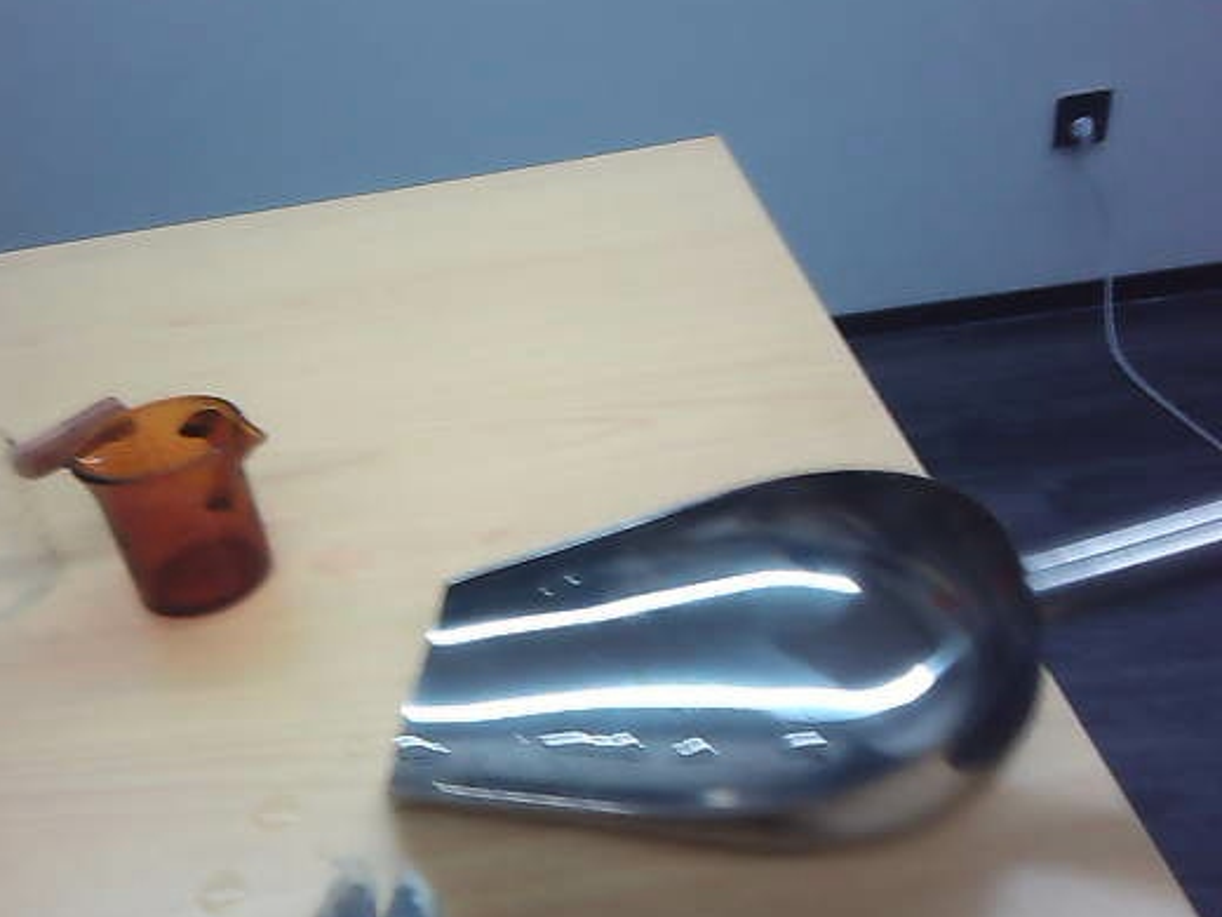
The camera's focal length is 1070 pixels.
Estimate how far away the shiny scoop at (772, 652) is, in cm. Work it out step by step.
Physical span ≈ 16.3 cm
Opposite edges: (433, 626), (1040, 673)
Span in pixels = √((1040 - 433)² + (673 - 626)²) = 609 px
Depth = focal length × physical span / span in pixels = 1070 × 16.3 / 609 = 28.6 cm
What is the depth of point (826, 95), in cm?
177.3
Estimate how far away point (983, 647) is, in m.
0.251
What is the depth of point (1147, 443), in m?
1.649
